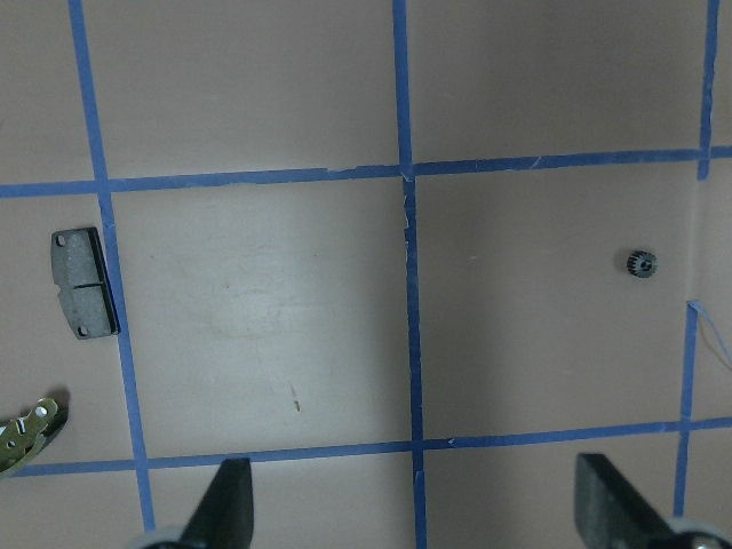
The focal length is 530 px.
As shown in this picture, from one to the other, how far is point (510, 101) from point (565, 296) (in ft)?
0.55

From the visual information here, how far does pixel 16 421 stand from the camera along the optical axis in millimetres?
436

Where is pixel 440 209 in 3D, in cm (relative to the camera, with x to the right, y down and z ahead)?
(5.9, -5.5, 43.3)

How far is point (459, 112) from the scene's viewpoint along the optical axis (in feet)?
1.38

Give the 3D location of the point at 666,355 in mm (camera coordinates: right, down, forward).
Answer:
(261, 69, 465)

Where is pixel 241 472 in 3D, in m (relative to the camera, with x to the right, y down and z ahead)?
(-0.032, 0.050, 0.136)

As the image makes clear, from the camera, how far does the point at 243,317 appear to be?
17.47 inches

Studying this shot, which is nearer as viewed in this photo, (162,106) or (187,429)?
(162,106)

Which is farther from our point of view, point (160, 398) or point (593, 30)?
point (160, 398)

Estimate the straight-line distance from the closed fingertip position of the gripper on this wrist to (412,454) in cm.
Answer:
33.0

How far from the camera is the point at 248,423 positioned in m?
0.46

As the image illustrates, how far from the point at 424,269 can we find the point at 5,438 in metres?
0.38

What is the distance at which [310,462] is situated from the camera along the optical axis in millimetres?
471

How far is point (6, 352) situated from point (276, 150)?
282 mm

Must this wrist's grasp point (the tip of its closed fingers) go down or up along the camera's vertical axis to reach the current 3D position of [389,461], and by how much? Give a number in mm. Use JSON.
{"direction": "down", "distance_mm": 108}

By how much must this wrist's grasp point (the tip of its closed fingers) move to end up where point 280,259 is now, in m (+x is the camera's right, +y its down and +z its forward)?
(-0.085, -0.072, 0.275)

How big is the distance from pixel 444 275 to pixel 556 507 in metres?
0.24

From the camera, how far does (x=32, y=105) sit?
1.331 feet

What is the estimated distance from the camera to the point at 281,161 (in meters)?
0.42

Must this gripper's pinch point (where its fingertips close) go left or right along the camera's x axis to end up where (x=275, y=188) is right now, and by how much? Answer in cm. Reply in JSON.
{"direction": "left", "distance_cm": 8.8}

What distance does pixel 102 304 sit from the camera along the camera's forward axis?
1.400ft

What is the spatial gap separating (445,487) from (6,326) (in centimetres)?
40.1

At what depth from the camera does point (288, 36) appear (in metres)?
0.40

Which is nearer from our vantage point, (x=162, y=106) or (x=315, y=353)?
(x=162, y=106)

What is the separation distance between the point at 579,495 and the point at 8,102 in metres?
0.47
